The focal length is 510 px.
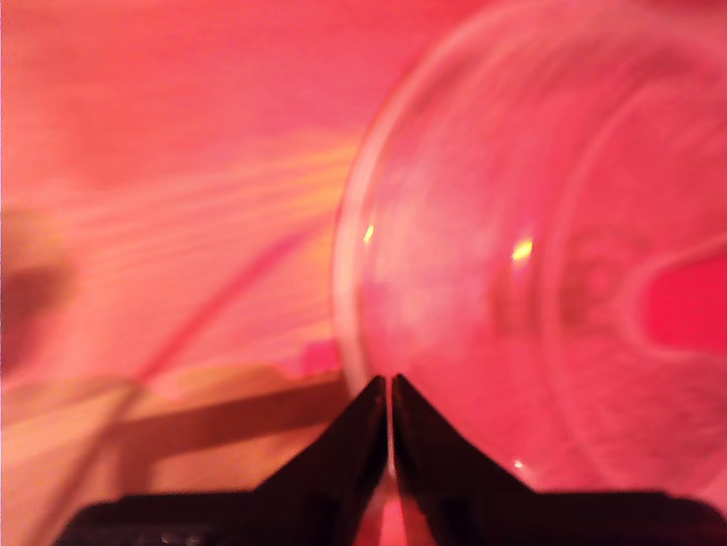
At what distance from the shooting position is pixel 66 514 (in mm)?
131

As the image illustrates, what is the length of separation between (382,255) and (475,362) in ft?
0.142

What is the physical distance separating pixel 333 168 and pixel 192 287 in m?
0.051

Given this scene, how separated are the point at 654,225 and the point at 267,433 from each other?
0.141m

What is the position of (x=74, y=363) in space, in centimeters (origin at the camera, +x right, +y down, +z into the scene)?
(-7.6, 2.0, 13.0)

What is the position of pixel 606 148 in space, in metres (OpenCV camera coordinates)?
(0.074, -0.043, 0.166)

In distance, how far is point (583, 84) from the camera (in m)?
0.164

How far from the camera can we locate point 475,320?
0.507ft

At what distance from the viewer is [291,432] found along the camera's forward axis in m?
0.148

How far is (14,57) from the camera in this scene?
0.124 meters

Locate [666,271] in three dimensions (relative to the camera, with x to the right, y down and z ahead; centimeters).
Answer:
(9.8, -0.4, 17.5)

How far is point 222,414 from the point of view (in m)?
0.143

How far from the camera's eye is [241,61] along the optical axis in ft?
0.462

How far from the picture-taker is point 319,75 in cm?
14.8

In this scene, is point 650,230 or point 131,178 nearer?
point 131,178

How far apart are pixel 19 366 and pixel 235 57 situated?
9.6cm

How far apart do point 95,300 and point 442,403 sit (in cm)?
9.9

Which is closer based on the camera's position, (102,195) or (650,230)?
(102,195)

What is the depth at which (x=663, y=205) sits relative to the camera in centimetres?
17.3

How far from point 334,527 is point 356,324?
8.0cm

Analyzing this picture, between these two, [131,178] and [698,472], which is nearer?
[131,178]
